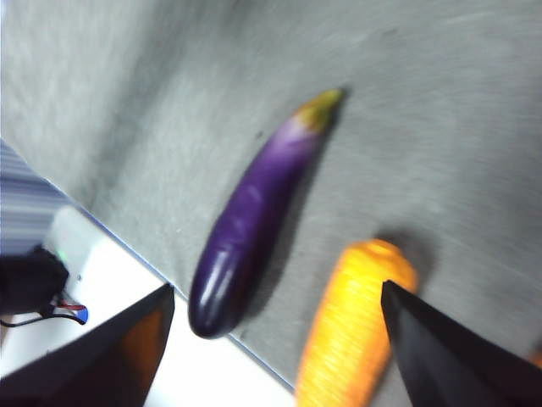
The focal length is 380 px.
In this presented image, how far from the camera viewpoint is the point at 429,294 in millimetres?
236

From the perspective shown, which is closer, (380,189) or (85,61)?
(380,189)

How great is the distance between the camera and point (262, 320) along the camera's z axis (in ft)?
0.968

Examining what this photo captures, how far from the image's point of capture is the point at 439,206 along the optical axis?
0.775 feet

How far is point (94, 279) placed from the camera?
398 millimetres

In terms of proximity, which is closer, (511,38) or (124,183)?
(511,38)

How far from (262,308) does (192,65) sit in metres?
0.222

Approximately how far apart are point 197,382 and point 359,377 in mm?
159

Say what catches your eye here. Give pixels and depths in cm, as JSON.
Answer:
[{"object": "eggplant", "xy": [255, 216], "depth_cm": 25.8}, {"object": "corn cob", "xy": [351, 326], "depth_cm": 21.7}]

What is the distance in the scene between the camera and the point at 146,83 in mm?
377

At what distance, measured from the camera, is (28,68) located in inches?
19.32

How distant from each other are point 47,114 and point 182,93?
0.217 metres

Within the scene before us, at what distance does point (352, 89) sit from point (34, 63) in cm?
43.1

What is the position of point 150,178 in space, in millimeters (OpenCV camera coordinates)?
(-122, -23, 366)

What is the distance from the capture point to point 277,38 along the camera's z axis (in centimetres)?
30.4

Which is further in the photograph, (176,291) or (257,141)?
(176,291)

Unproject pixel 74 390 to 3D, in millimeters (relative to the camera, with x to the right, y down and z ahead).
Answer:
(-38, 35, 72)

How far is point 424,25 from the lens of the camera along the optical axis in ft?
0.814
